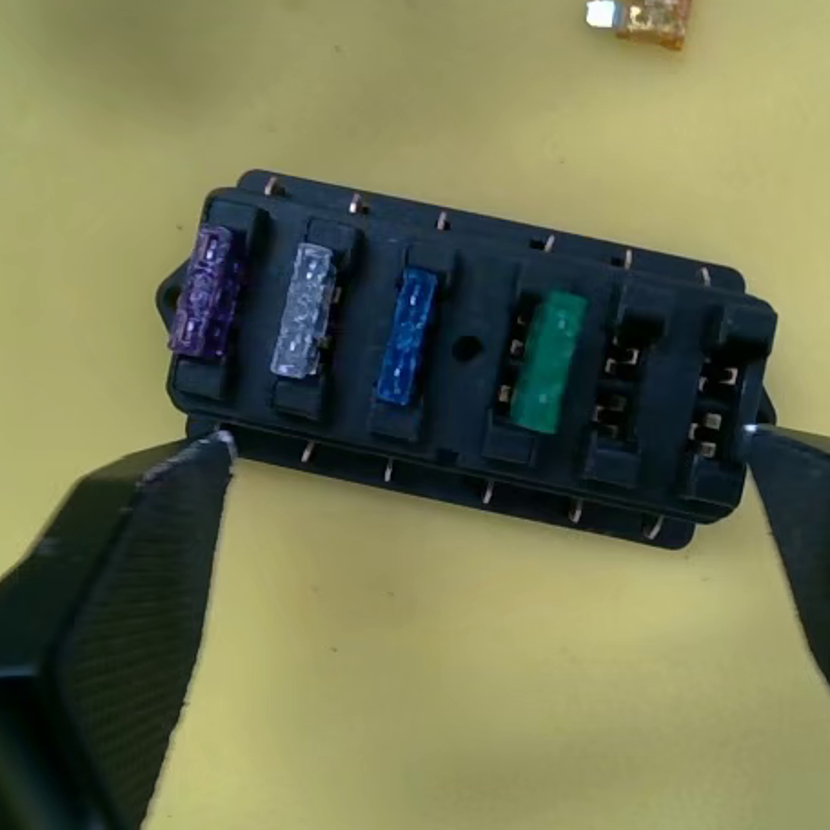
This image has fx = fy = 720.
In 'from the camera, the blue fuse seen at (x=405, y=336) is on the ___ of the purple fuse seen at (x=209, y=295)', which option is incorrect, left or right?
Options: right | left
-> left
The grey fuse seen at (x=309, y=309) is not as close as the green fuse seen at (x=551, y=358) to which side edge of the photo, left or right?
Options: right | left
-> right
In Hebrew reading order, which of the green fuse seen at (x=551, y=358) or the blue fuse seen at (x=405, y=336) would be read first?
Options: the green fuse | the blue fuse
-> the green fuse
Does a leftward nudge carry the purple fuse seen at (x=209, y=295) away from the centre or toward the centre of the image?
Options: toward the centre | away from the centre
-> away from the centre
